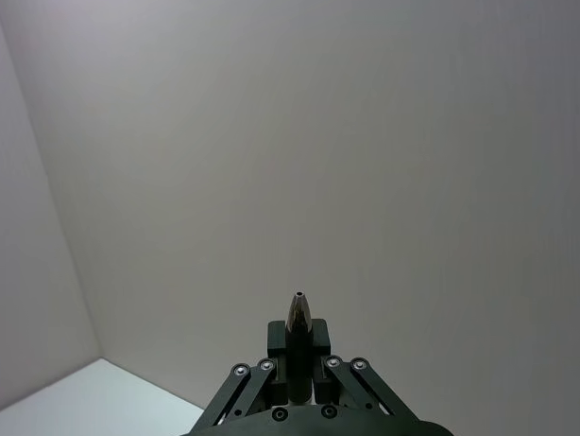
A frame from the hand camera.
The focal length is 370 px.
Between the plain wall at <318, 134> and the spot at pixel <63, 381>, the nearer to the camera turns out to be the plain wall at <318, 134>.
Between the pen at <298, 319> and the spot at pixel <37, 246>, the nearer to the camera turns out to be the pen at <298, 319>.
Between the spot at pixel <77, 9> and the spot at pixel <40, 155>, the nearer to the camera turns out to be the spot at pixel <77, 9>.
Between the spot at pixel <43, 34> and the spot at pixel <124, 89>, the nearer to the camera turns out to be the spot at pixel <124, 89>.
